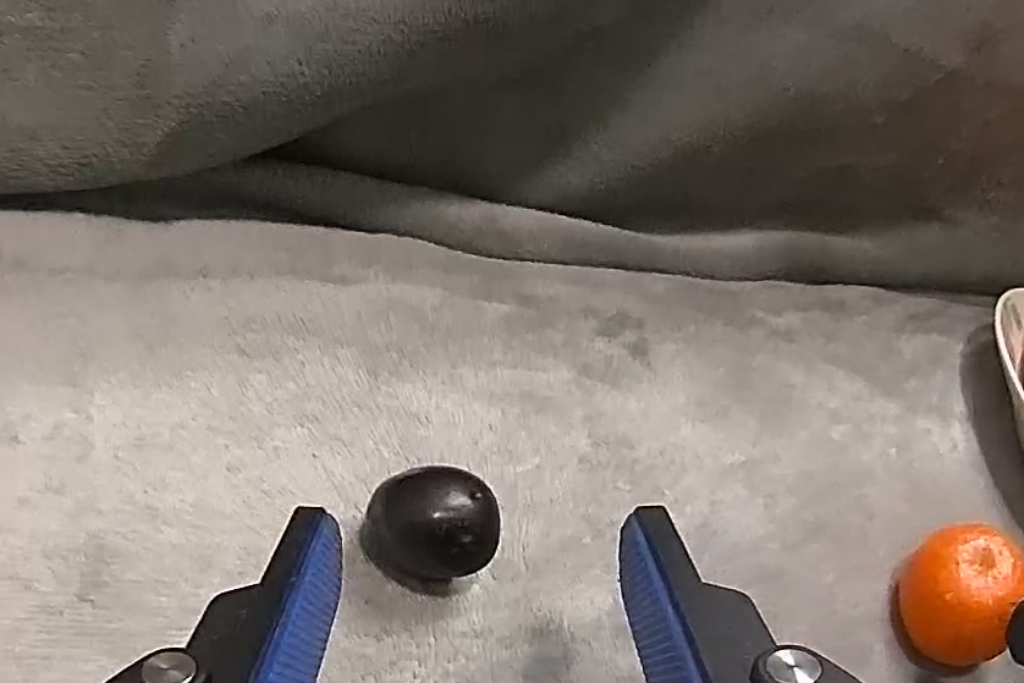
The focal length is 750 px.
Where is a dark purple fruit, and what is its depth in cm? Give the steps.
Position in the image: (431, 525)
Edge pixels: (363, 524), (500, 524)
Size in the image = 500 - 363 = 137 px
Real size ≈ 2.8 cm
Depth = focal length * real size / size in the image = 750 * 2.8 / 137 = 15.3 cm
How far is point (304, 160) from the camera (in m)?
0.228
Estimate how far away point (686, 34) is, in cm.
21.7
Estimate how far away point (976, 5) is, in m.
0.201
